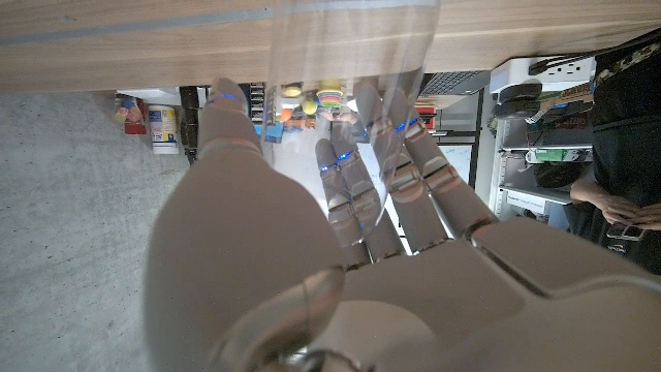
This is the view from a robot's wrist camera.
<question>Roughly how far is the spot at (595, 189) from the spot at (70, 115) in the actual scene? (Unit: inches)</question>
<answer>About 85.2 in.</answer>
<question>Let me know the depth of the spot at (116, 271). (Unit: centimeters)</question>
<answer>I'd estimate 98.8 cm.</answer>
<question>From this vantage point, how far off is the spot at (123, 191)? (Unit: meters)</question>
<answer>Depth: 1.011 m.</answer>
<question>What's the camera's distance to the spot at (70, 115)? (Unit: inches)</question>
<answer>Close to 32.6 in.</answer>
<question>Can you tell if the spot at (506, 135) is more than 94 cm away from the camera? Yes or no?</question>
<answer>Yes</answer>
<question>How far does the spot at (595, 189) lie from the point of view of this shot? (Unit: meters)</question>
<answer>The depth is 1.039 m.</answer>
